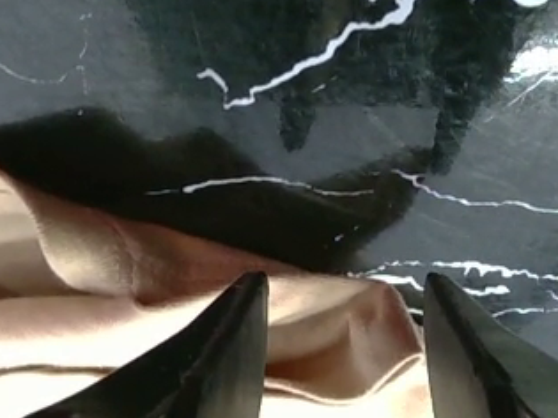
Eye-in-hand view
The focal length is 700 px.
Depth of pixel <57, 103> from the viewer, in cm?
About 15.0 cm.
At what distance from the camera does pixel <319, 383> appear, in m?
About 0.165 m.
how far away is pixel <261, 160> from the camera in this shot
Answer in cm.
About 15.3 cm.
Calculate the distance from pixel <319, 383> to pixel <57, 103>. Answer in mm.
About 86 mm.
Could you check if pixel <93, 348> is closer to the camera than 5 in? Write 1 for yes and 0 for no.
0
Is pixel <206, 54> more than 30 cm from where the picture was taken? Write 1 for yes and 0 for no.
0
